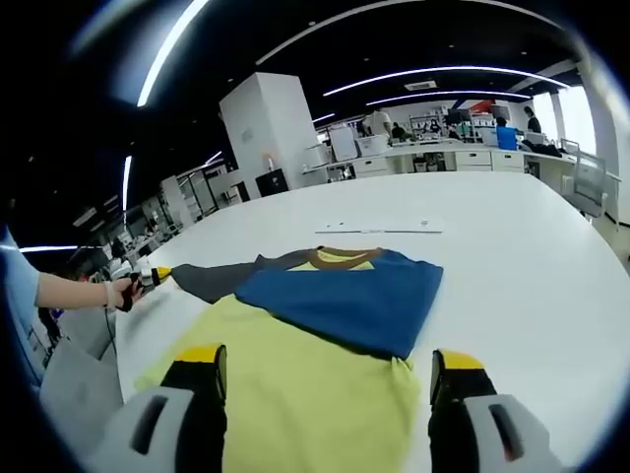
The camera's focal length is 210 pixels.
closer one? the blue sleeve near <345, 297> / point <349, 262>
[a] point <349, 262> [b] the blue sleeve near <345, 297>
[b] the blue sleeve near <345, 297>
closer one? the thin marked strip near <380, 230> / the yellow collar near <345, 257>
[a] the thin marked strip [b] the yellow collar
[b] the yellow collar
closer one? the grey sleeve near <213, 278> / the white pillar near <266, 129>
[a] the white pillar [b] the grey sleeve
[b] the grey sleeve
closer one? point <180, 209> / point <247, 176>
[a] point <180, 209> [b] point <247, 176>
[b] point <247, 176>
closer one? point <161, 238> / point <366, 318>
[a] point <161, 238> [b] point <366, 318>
[b] point <366, 318>
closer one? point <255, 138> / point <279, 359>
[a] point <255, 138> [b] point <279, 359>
[b] point <279, 359>
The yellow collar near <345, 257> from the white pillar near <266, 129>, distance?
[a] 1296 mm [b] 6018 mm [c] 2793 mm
[c] 2793 mm
